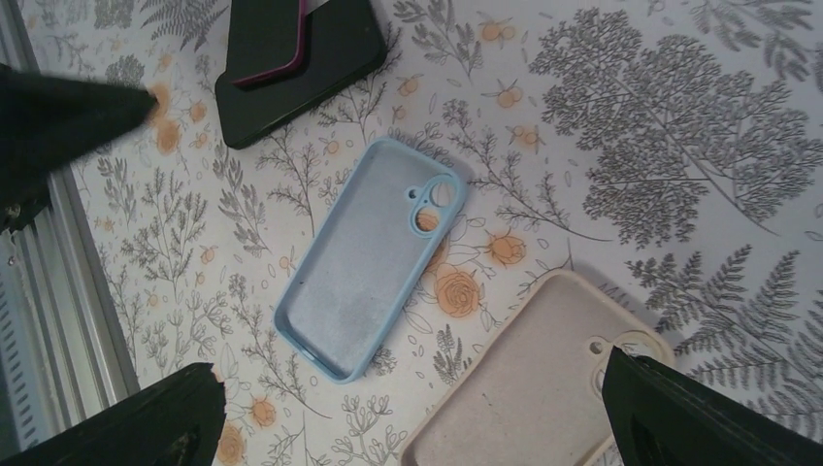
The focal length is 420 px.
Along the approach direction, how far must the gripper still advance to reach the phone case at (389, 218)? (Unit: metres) 0.178
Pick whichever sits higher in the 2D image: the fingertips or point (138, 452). the fingertips
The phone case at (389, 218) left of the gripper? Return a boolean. true
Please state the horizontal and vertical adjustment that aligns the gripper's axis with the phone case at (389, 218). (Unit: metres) left: 0.022, down: 0.034
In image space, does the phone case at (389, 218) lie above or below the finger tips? above
